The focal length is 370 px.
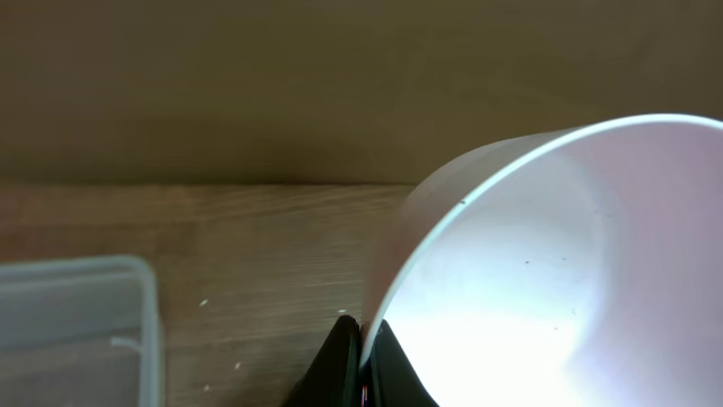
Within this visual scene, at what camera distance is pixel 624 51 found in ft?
1.101

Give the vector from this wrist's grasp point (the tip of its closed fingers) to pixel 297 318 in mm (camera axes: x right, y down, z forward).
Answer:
(-57, 68, 233)

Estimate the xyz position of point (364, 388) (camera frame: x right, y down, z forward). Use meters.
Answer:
(0.000, 0.038, 0.075)

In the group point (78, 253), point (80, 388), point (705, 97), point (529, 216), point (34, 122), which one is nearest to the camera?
point (529, 216)

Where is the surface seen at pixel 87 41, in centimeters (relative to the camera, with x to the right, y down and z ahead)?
(-19.3, -11.4, 25.4)

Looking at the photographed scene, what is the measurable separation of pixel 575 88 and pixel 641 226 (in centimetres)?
30.8

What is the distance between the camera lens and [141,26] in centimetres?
25.1

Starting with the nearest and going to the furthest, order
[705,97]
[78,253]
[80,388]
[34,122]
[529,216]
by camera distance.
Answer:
[529,216] → [80,388] → [34,122] → [78,253] → [705,97]

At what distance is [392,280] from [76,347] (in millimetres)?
317

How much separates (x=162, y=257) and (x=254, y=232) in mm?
85

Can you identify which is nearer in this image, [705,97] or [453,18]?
[453,18]

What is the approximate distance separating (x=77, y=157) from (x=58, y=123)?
0.132 ft

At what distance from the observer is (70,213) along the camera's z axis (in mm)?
339

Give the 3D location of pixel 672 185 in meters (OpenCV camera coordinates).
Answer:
(0.085, -0.005, 0.099)

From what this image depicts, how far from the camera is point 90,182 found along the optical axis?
1.184 ft

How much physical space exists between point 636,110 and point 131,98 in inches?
20.03

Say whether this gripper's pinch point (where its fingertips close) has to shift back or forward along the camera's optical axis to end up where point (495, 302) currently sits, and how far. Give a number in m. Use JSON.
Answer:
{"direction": "forward", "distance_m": 0.031}

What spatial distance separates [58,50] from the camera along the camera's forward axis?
256 mm

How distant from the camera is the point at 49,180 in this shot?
34.9cm

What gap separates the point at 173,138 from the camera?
336 mm

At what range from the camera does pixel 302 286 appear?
34.7 cm

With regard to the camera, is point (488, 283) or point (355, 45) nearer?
point (488, 283)

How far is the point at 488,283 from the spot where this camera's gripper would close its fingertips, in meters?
0.053

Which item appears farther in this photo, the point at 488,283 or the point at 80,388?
the point at 80,388

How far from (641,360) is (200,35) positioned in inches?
12.03

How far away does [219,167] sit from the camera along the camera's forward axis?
0.377 meters

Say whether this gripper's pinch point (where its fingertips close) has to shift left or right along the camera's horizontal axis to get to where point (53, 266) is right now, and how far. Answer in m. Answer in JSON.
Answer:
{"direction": "left", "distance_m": 0.184}
